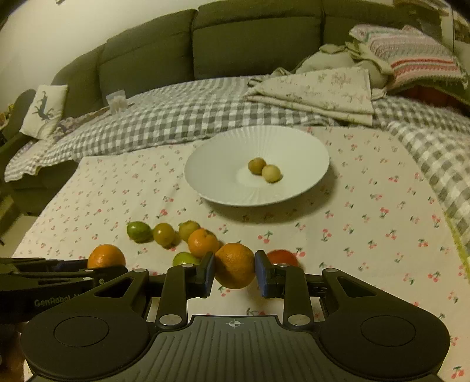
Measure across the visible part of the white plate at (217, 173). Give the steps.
Physical size ≈ 20.8 cm
Opposite edges: (184, 169), (329, 162)
Size in the image = √((329 − 184)² + (169 − 162)²) = 145 px
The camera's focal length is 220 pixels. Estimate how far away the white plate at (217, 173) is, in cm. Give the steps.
Depth = focal length × physical size ÷ size in the image = 220 × 20.8 ÷ 145 = 31.6 cm
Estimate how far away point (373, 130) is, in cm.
36.0
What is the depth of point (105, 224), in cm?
32.1
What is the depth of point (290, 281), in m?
0.082
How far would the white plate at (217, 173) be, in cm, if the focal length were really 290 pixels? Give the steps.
Depth = focal length × physical size ÷ size in the image = 290 × 20.8 ÷ 145 = 41.6 cm
